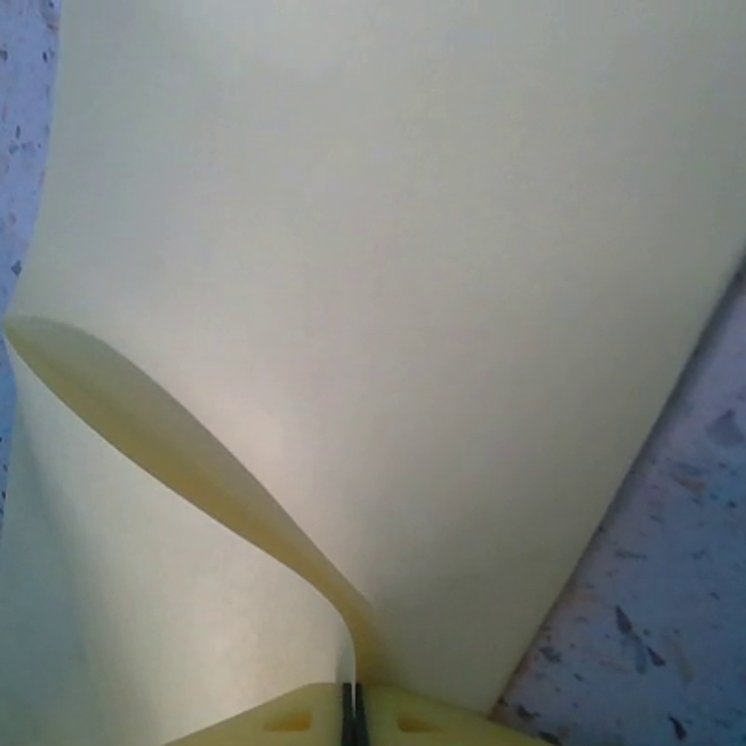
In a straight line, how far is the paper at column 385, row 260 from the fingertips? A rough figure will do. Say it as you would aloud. Fifty-seven millimetres
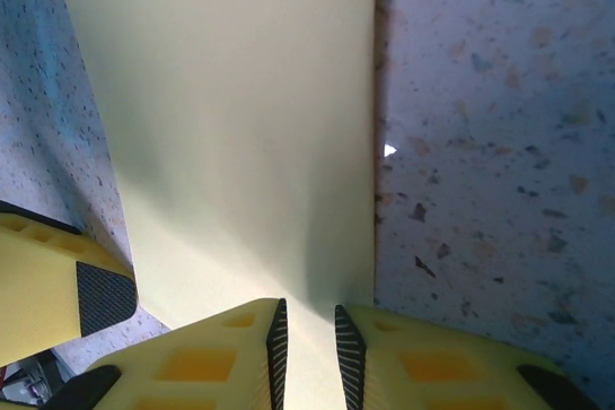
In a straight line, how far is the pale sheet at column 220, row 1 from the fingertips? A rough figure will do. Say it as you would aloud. Sixty-seven millimetres
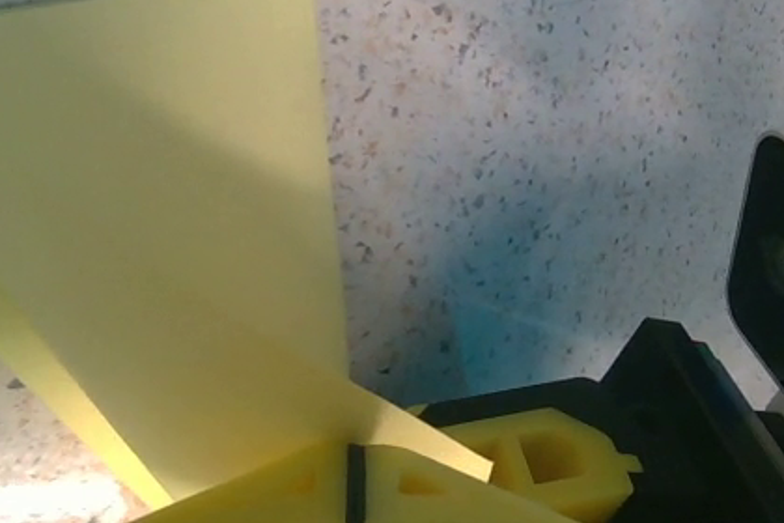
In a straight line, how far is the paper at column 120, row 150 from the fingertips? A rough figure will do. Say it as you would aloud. Fifty-six millimetres
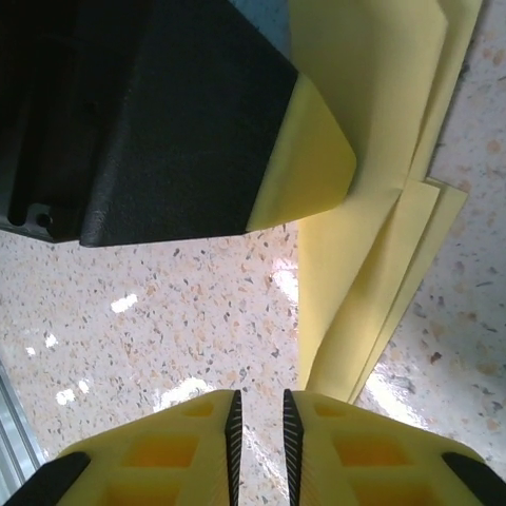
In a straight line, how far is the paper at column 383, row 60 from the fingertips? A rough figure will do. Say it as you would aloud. Ninety-six millimetres
